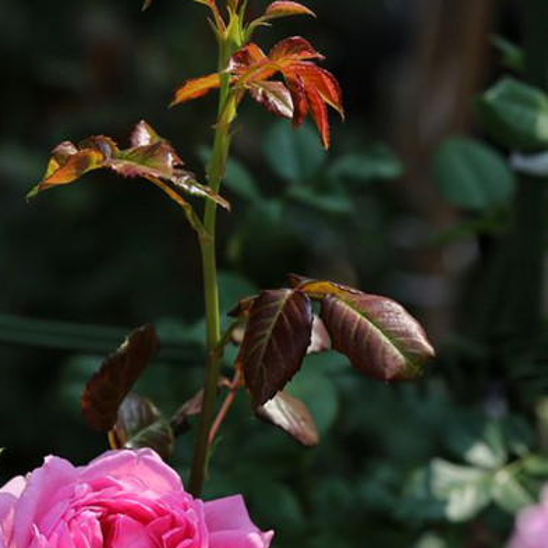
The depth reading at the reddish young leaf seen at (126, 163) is 0.56 metres.
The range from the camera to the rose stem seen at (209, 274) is 0.58 metres.
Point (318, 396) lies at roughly 0.73 metres from the camera.
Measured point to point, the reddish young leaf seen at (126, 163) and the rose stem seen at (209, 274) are 0.04 metres apart.
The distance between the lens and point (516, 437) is 0.78 metres.
